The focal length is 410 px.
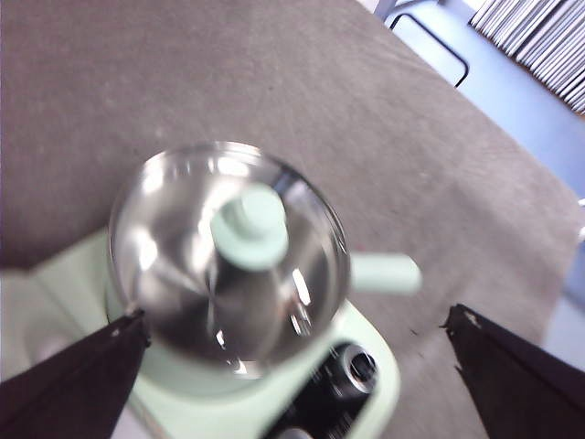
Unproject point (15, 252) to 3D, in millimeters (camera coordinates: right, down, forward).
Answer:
(-238, 28, 349)

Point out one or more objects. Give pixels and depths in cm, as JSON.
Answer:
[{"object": "lid", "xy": [228, 257], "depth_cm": 24.6}, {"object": "mint knob", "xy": [249, 228], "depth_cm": 23.8}]

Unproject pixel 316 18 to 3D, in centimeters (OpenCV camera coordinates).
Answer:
(3.0, -35.3, 73.3)

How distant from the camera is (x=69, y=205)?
0.39 metres

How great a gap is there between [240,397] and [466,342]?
9.48 inches

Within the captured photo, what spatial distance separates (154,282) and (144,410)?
9.5cm

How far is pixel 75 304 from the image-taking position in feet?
0.95

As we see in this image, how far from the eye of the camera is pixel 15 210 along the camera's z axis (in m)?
0.37

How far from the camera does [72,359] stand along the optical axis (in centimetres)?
9.2

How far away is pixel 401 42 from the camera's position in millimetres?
805

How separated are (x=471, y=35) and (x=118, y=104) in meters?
3.01

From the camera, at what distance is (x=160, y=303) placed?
0.24 metres

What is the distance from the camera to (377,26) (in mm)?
804

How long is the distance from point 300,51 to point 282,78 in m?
0.08

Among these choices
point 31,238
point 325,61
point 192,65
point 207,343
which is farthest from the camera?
point 325,61

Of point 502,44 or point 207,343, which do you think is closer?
point 207,343

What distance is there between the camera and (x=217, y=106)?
1.727ft

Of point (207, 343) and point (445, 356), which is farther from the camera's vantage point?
point (445, 356)
